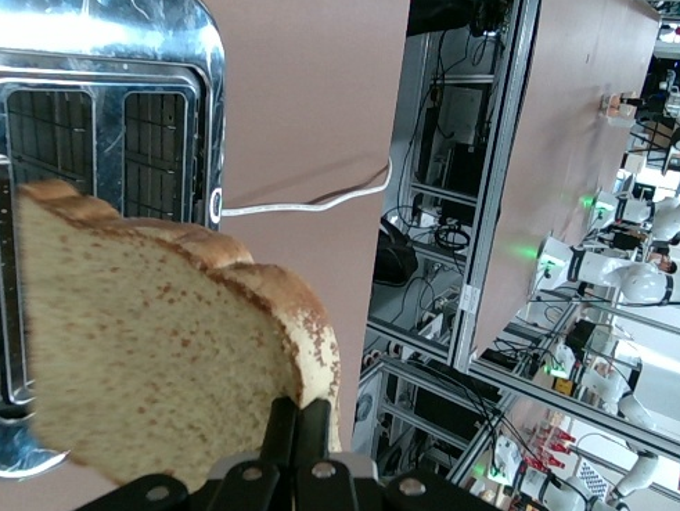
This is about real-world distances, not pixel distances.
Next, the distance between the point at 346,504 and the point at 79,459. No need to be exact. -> 155 mm
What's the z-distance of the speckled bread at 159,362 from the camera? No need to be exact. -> 182 mm
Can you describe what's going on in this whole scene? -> A black gripper is holding a slice of bread near a shiny toaster on a pinkish-brown tabletop. Beyond the table's edge is a busy workspace with metal frames, lots of cables and several white robot arms. The background appears turned on its side.
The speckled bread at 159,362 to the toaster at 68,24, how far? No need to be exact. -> 140 mm
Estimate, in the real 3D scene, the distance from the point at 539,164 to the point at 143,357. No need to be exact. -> 1600 mm
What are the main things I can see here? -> Bread slice, toaster, black gripper, white cord, tables, metal frames, cables, robot arms
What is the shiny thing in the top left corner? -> A metal toaster
